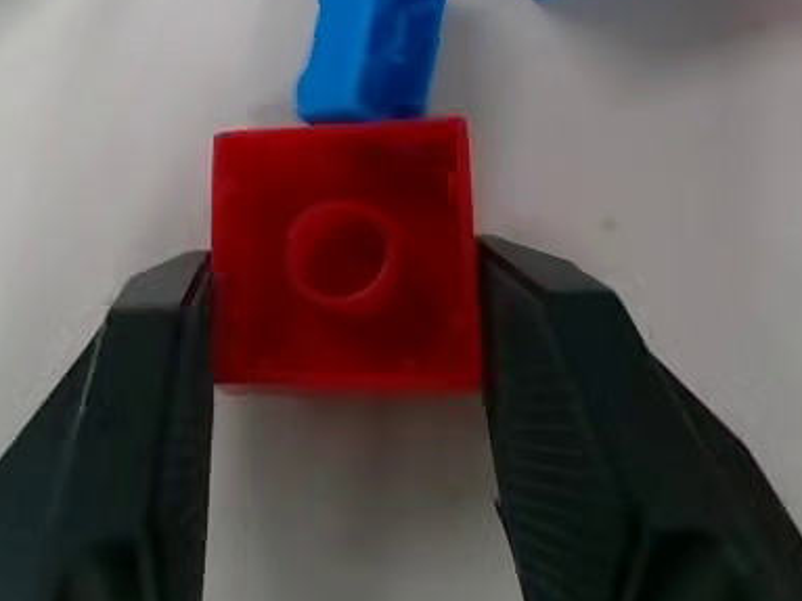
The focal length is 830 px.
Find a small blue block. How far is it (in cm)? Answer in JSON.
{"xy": [375, 15], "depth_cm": 11.0}
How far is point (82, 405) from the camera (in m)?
0.068
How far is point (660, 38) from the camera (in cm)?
12.1
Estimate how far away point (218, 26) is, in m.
0.135
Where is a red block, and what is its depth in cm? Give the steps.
Location: (346, 252)
Edge pixels: (346, 122), (346, 392)
Size in pixels = 392 - 122 = 270 px
Physical size ≈ 3.1 cm
Depth = focal length × physical size / size in pixels = 830 × 3.1 / 270 = 9.5 cm
